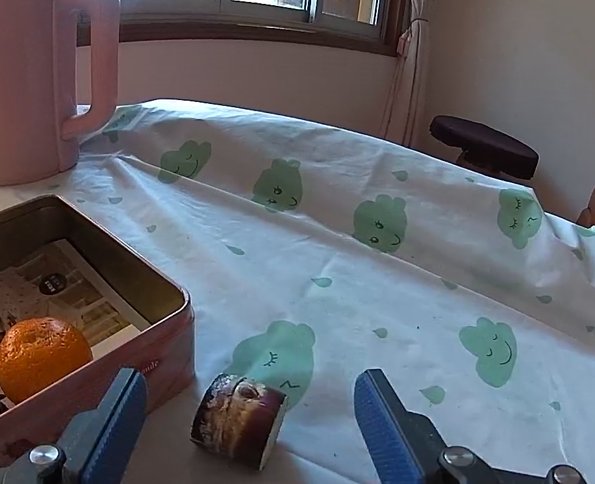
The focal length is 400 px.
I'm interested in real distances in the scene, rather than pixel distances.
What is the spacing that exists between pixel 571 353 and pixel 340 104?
1832 mm

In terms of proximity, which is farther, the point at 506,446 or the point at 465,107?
the point at 465,107

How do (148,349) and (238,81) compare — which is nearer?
(148,349)

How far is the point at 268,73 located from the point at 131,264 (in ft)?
4.819

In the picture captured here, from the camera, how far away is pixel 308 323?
0.222 m

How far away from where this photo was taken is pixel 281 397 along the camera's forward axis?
0.475 feet

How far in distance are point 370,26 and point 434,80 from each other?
0.556 m

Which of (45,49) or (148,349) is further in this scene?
(45,49)

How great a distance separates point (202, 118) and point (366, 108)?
1872mm

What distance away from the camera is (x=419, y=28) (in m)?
1.920

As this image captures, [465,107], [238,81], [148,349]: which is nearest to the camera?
[148,349]

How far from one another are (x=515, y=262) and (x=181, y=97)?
123.0 centimetres

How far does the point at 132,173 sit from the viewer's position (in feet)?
1.135

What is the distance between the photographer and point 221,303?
0.226 metres

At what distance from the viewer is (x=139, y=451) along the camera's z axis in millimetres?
139

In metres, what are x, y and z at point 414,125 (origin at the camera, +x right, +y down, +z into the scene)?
(0.692, -0.681, 2.191)

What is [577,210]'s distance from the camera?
1.919 meters

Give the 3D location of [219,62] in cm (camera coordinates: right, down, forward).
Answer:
(-26.0, -64.2, 129.4)

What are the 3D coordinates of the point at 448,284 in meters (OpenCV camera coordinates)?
(0.113, 0.030, 0.282)

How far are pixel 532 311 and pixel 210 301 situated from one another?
0.240 meters

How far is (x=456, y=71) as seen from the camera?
2.133 meters

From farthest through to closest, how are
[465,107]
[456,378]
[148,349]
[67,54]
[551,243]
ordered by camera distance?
[465,107], [67,54], [551,243], [456,378], [148,349]

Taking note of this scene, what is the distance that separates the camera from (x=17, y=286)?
20.3 centimetres
